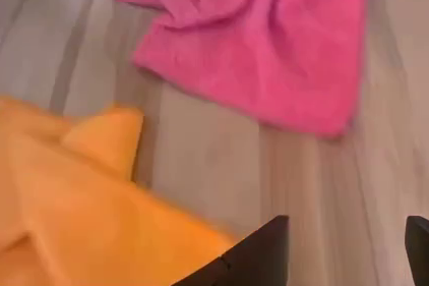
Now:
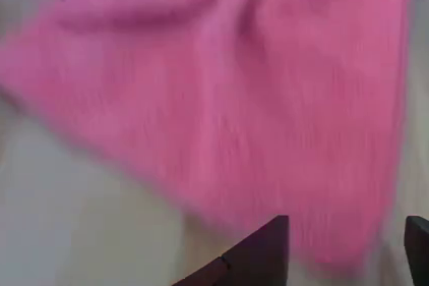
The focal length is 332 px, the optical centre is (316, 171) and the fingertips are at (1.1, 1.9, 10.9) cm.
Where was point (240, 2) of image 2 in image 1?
[266, 7]
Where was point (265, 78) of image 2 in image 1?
[287, 51]
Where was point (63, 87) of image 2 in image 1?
[182, 65]
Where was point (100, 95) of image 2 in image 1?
[203, 68]
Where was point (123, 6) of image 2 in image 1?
[203, 17]
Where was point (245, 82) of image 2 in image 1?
[277, 54]
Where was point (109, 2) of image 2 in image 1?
[195, 14]
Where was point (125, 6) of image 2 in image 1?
[204, 17]
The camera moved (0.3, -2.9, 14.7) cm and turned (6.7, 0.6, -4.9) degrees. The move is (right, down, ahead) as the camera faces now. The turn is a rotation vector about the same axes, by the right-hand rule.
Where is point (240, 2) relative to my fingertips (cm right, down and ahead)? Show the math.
In image 1: (266, 7)
Lens distortion: small
Corrected for the turn = (266, 7) rotated by (-6.7, -0.6, 4.9) degrees = (277, 49)
Parallax in y = 49 - 2 = 47 px
Pixels from centre = 49 - 171 = -122 px
Depth = (focal length × move down - pixels from centre × move ahead) / parallax = (332 × (-2.9) - (-122) × 14.7) / 47 = (-962.8 - (-1793.4)) / 47 = 830.6 / 47 = 17.7 cm
Right of the camera = (x - centre x) × depth / focal length = (240 - 316) × 17.7 / 332 = -4.1 cm
Down from the camera = (y - centre y) × depth / focal length = (2 - 171) × 17.7 / 332 = -9.0 cm
Offset = (right, down, depth) - fingertips = (-4.1, -9.0, 17.7) - (1.1, 1.9, 10.9) = (-5.2, -10.9, 6.8) cm
Would closing now pinch that exact spot? no
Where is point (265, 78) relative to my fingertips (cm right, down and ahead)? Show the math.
In image 1: (287, 51)
Lens distortion: small
Corrected for the turn = (287, 51) rotated by (-6.7, -0.6, 4.9) degrees = (293, 91)
Parallax in x = 293 - 265 = 28 px
Pixels from centre = 293 - 316 = -23 px
Depth = (focal length × move right - pixels from centre × move ahead) / parallax = (332 × 0.3 - (-23) × 14.7) / 28 = (99.6 - (-338.1)) / 28 = 437.7 / 28 = 15.6 cm
Right of the camera = (x - centre x) × depth / focal length = (265 - 316) × 15.6 / 332 = -2.4 cm
Down from the camera = (y - centre y) × depth / focal length = (78 - 171) × 15.6 / 332 = -4.4 cm
Offset = (right, down, depth) - fingertips = (-2.4, -4.4, 15.6) - (1.1, 1.9, 10.9) = (-3.5, -6.3, 4.7) cm
Would closing now pinch that exact spot? no
